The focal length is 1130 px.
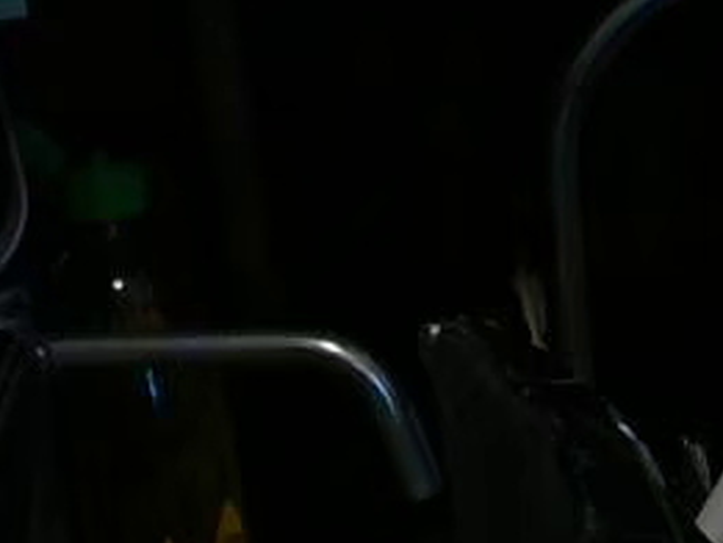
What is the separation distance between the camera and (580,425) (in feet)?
0.290

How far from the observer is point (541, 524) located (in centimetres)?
8.6

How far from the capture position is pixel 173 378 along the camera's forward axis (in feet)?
1.262

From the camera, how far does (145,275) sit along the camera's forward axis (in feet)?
1.277

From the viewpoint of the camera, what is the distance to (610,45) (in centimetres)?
47.6

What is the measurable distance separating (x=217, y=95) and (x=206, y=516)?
170 millimetres

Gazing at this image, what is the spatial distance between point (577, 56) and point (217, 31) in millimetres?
147

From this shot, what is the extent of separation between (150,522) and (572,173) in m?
0.224

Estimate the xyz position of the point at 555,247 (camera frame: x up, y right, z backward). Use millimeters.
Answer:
(11, 78, -494)

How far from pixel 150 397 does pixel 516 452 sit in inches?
11.90

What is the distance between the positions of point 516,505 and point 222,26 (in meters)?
0.394

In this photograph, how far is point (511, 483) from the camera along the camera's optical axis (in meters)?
0.093

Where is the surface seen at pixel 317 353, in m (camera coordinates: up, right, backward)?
(-0.019, -0.011, -0.273)

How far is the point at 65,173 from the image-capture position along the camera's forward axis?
0.379 m

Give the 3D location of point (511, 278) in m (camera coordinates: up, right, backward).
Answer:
(-0.002, 0.065, -0.536)

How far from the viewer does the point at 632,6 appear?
47.0 cm

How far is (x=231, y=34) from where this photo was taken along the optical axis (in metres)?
0.462

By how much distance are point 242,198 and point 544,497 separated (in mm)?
396
